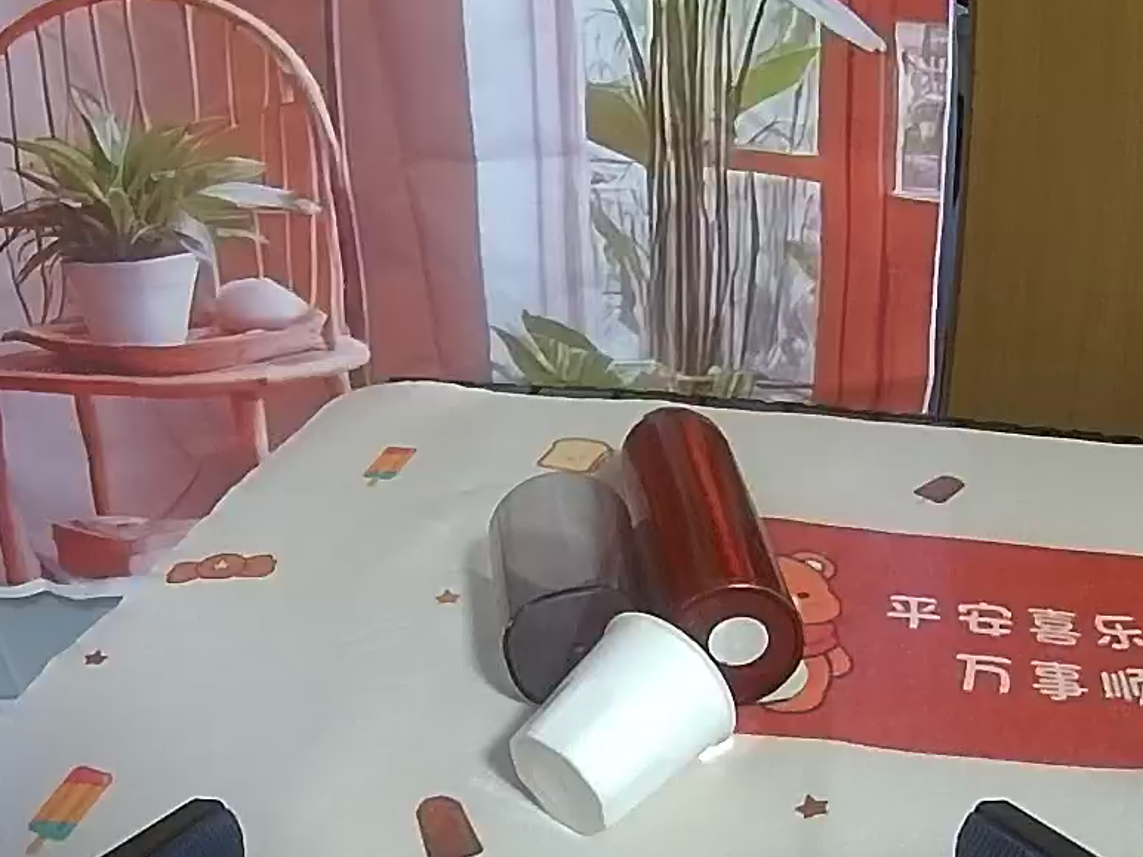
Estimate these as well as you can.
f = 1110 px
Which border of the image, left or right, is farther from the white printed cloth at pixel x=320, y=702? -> right
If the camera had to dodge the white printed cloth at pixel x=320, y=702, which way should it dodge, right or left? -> right
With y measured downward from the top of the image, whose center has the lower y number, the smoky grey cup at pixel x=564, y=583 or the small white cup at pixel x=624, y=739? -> the smoky grey cup
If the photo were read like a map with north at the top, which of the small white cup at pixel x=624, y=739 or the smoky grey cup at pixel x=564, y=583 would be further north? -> the smoky grey cup
